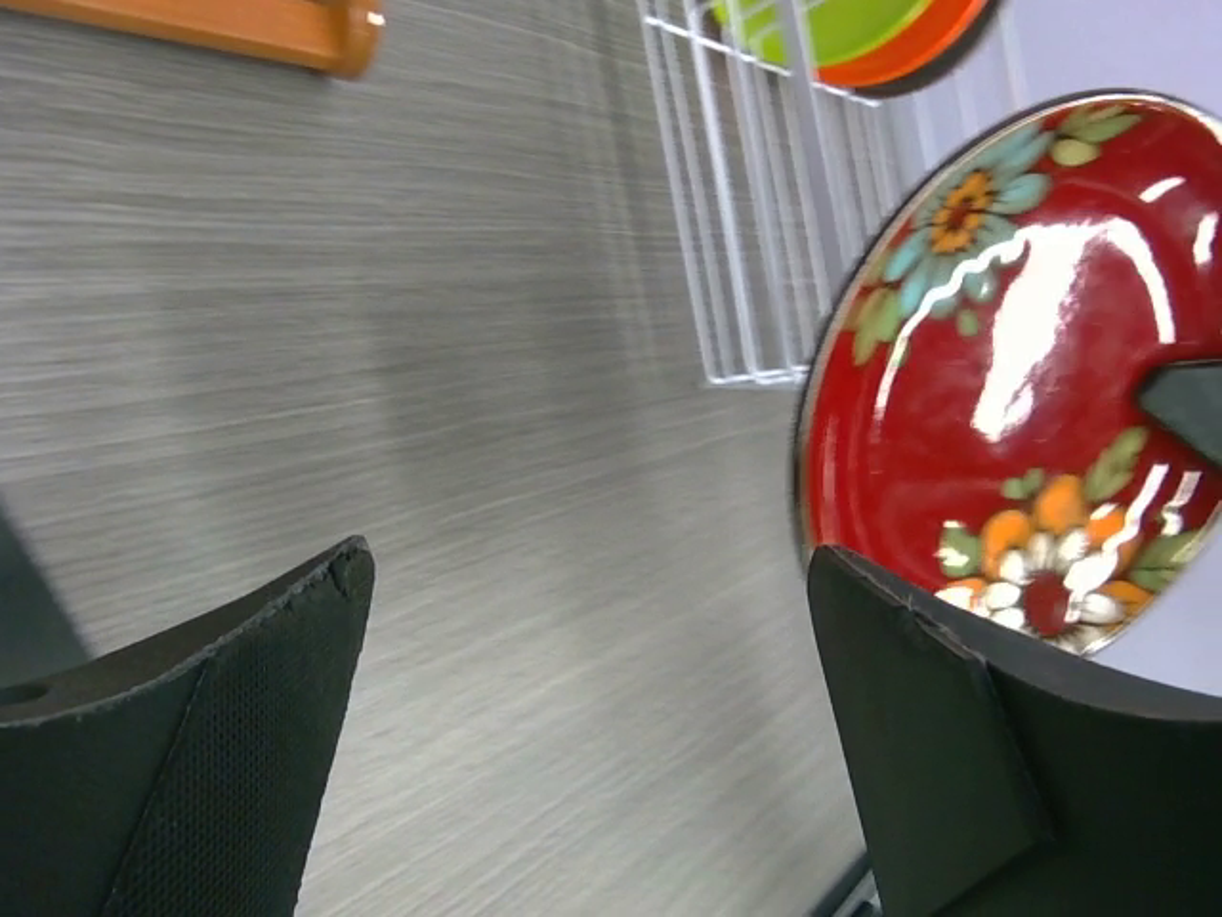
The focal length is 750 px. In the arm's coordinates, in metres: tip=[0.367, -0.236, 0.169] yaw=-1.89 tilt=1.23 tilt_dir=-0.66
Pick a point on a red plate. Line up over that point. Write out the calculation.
Red plate: at (978, 449)
Going straight down, the gripper lands at: (297, 585)
Offset right in the image ~ 0.105 m
Offset up in the image ~ 0.032 m
Image right, in the arm's axes = (cos(yaw), sin(yaw)) = (cos(-1.89), sin(-1.89)) = (-0.314, -0.949)
Image up, in the arm's axes = (-sin(yaw), cos(yaw)) = (0.949, -0.314)
Move = offset right * image right + offset up * image up = 0.105 * (-0.314, -0.949) + 0.032 * (0.949, -0.314) = (-0.003, -0.110) m
New position = tip + move = (0.367, -0.236) + (-0.003, -0.110) = (0.364, -0.346) m
Distance to move = sqrt((-0.003)**2 + (-0.110)**2) = 0.110 m
Lined up already (within 0.02 m)? 0.110 >= 0.02, so no
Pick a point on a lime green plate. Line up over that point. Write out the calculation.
Lime green plate: at (846, 27)
Going straight down, the gripper lands at: (297, 585)
Offset right in the image ~ 0.273 m
Offset up in the image ~ 0.344 m
Image right, in the arm's axes = (cos(yaw), sin(yaw)) = (cos(-1.89), sin(-1.89)) = (-0.314, -0.949)
Image up, in the arm's axes = (-sin(yaw), cos(yaw)) = (0.949, -0.314)
Move = offset right * image right + offset up * image up = 0.273 * (-0.314, -0.949) + 0.344 * (0.949, -0.314) = (0.241, -0.367) m
New position = tip + move = (0.367, -0.236) + (0.241, -0.367) = (0.608, -0.603) m
Distance to move = sqrt(0.241**2 + (-0.367)**2) = 0.439 m
Lined up already (within 0.02 m)? 0.439 >= 0.02, so no
